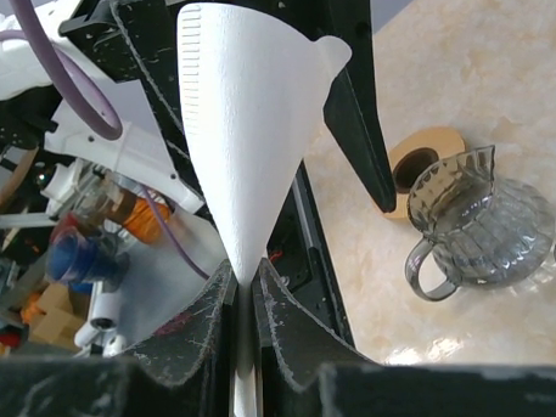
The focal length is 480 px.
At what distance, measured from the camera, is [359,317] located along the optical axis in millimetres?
529

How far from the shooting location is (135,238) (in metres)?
1.029

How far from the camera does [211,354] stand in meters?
0.077

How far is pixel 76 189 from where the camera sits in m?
1.439

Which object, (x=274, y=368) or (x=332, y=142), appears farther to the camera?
(x=332, y=142)

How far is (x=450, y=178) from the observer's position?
443 millimetres

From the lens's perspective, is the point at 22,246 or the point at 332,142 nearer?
the point at 332,142

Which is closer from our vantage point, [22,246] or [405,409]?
[405,409]

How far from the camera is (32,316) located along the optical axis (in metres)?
2.486

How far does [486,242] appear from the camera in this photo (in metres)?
0.389

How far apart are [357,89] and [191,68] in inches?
3.72

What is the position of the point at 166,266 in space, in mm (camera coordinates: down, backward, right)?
(108, -877, -208)

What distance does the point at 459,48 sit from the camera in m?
0.612

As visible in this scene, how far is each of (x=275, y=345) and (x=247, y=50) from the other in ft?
0.295

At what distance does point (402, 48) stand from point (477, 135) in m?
0.229

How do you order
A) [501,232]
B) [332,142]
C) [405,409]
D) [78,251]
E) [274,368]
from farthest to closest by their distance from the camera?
[78,251], [332,142], [501,232], [274,368], [405,409]

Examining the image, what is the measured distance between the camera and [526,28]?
549 mm

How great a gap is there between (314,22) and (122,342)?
0.775 meters

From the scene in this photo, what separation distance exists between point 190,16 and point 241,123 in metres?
0.035

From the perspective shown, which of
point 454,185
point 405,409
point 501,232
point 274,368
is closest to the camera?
point 405,409

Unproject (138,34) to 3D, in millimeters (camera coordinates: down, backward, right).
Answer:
(-72, -193, -58)

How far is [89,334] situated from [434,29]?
795 mm

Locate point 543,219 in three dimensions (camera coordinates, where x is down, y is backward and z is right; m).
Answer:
(0.009, -0.411, 0.225)
